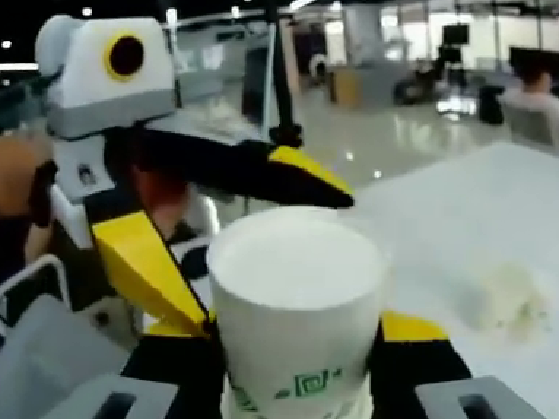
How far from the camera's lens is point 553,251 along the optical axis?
392 mm

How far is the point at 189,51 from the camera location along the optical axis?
18.914 ft

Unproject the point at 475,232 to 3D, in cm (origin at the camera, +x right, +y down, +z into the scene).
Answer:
(36.9, 5.4, 50.5)

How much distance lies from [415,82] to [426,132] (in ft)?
6.172

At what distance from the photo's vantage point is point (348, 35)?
5.337 meters

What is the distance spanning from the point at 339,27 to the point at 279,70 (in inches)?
226.53

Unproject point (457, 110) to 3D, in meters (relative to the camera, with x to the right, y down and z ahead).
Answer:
(3.027, -1.626, 4.441)

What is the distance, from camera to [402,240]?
535 millimetres

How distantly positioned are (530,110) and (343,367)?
6.147 feet

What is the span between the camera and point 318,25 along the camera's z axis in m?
5.355

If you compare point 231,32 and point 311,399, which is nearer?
point 311,399

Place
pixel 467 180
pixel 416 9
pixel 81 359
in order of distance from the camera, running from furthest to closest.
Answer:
1. pixel 416 9
2. pixel 467 180
3. pixel 81 359

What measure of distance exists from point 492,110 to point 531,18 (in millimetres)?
2370

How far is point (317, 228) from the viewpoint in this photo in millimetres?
92

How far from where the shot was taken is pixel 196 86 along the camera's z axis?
6079 millimetres

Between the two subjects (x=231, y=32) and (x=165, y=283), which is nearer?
(x=165, y=283)

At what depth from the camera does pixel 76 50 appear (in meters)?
0.123

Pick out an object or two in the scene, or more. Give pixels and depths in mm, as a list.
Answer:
- paper cup (294,346): 70 mm
